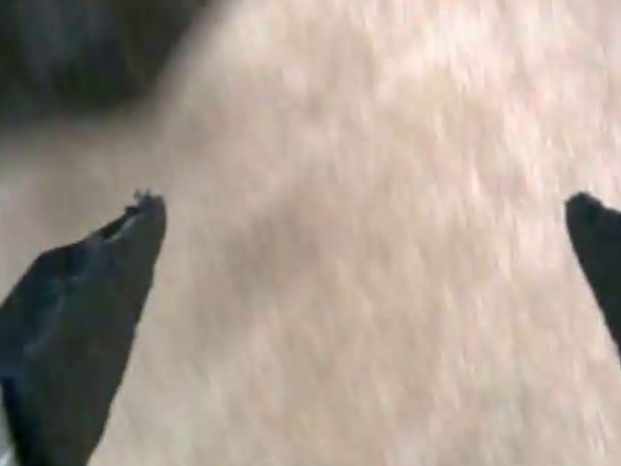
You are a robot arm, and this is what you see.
The range from the camera to pixel <436, 251> is 42.9 cm.
The direct distance between pixel <554, 405> and pixel <488, 11> works out to 34.9 cm.
The estimated depth of pixel <127, 191> from the camera is 42.6 cm.
Pixel <439, 337> and pixel <127, 191> sit about 26.8 cm from each other.
